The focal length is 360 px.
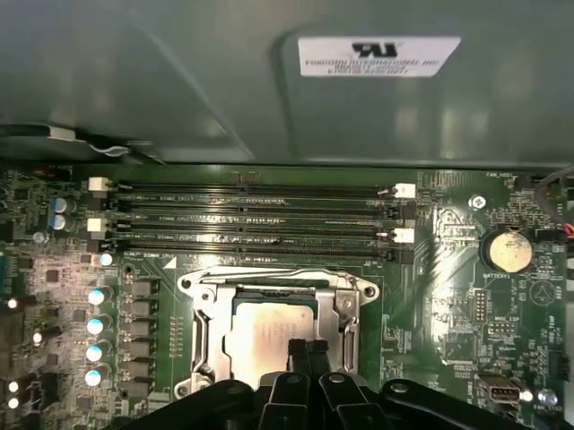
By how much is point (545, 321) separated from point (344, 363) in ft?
0.33

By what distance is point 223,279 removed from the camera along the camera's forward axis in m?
0.18

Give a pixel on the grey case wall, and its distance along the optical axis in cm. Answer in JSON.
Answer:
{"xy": [180, 81], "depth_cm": 9.1}

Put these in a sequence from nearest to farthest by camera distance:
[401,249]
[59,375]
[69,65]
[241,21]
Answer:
[241,21], [69,65], [401,249], [59,375]

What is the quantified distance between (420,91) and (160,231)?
5.64 inches

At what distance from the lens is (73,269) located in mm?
190

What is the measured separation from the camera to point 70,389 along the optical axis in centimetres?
18.8

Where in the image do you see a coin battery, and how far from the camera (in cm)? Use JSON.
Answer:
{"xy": [507, 252], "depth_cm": 17.0}

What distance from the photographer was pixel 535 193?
0.530ft

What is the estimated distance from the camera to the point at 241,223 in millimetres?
183

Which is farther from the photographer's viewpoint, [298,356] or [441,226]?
[441,226]

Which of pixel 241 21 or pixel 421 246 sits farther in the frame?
pixel 421 246

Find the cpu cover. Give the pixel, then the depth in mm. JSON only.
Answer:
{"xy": [208, 327], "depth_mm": 179}

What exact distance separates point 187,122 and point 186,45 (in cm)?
5.7

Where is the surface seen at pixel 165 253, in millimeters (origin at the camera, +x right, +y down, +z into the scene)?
(-62, 18, 186)

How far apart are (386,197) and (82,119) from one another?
13.4cm

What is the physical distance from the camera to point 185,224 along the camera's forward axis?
0.607 ft

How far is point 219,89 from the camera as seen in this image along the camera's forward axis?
9.4cm

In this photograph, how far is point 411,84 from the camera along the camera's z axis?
0.09 metres

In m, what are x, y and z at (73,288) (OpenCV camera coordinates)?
(-0.113, 0.037, 0.189)
